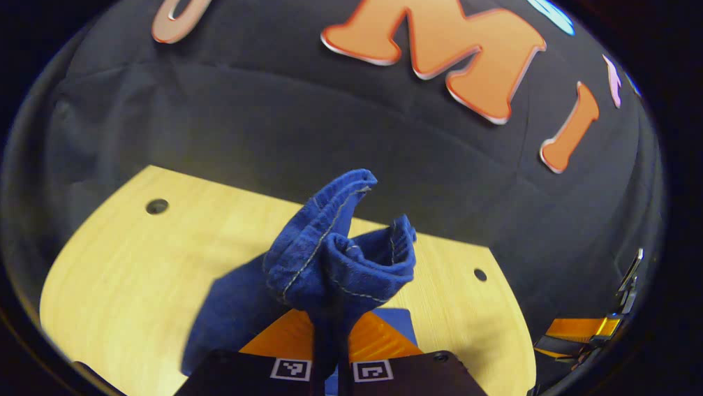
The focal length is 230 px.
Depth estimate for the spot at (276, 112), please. 14.1 inches
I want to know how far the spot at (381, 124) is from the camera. 14.7 inches
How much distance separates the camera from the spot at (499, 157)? 15.7 inches
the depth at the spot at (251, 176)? 17.6 inches
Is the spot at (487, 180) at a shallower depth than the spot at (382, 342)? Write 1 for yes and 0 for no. 0
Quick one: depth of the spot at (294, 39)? 10.3 inches
